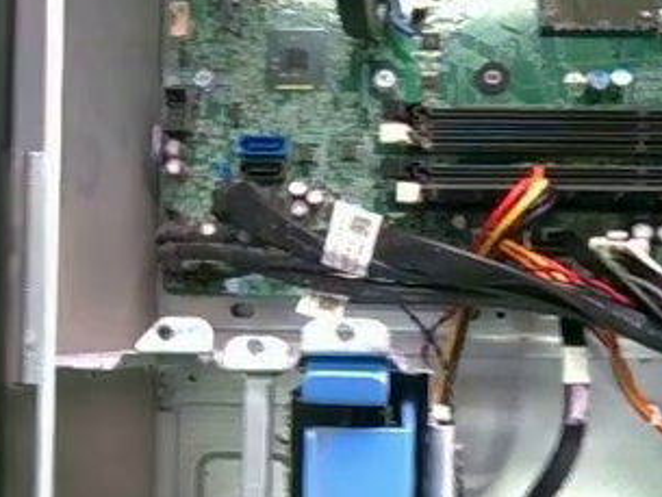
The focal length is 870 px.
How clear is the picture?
The picture is well lit but rather soft and blurry, so fine print can't be read.
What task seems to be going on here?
Someone or something seems to be inspecting or working on the inside of an open desktop computer.
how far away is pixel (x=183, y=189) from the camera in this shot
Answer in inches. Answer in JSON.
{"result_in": 12.5}
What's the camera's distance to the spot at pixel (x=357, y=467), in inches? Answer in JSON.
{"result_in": 6.6}
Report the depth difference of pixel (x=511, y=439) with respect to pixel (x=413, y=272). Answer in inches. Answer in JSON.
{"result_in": 2.9}
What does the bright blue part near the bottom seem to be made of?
Plastic
